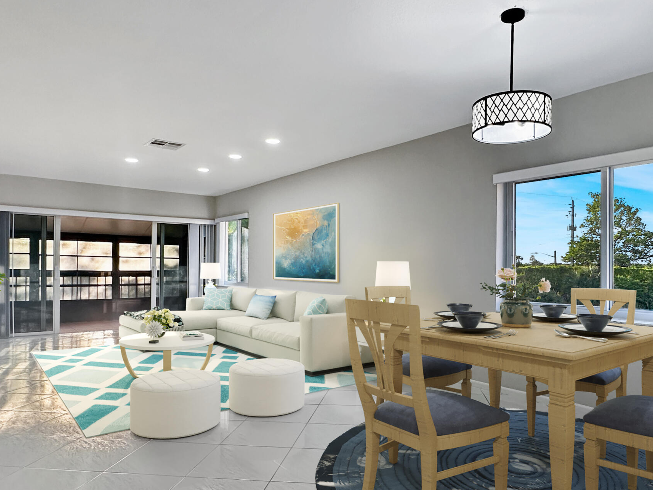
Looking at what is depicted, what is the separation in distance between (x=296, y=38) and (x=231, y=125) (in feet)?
6.40

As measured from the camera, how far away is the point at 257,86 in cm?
377

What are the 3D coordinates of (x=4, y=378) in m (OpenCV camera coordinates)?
(-3.03, 1.29, 4.84)

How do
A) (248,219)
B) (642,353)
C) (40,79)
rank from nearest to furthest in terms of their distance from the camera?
(642,353) < (40,79) < (248,219)

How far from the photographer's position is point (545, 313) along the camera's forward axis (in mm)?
2848

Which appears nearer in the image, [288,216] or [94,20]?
[94,20]

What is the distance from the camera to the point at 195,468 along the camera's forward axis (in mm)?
2634

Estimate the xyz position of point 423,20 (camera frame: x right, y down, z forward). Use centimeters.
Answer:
(55, -122, 271)

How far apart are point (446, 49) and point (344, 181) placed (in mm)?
3076

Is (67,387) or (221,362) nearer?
(67,387)

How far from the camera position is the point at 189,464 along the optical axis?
270 centimetres

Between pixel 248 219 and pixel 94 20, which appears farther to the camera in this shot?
pixel 248 219

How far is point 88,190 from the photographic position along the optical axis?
26.5ft

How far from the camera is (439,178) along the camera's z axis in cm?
479

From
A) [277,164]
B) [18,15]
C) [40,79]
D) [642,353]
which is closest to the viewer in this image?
[642,353]

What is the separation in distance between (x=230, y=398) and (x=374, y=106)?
260 centimetres

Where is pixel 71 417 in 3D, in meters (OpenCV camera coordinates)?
(-1.79, 1.23, 3.56)

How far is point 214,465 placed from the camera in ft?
8.77

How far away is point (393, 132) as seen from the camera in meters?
4.90

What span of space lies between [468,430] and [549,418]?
0.32 meters

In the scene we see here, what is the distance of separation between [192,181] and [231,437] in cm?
535

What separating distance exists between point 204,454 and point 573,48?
3.29m

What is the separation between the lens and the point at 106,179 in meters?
7.79
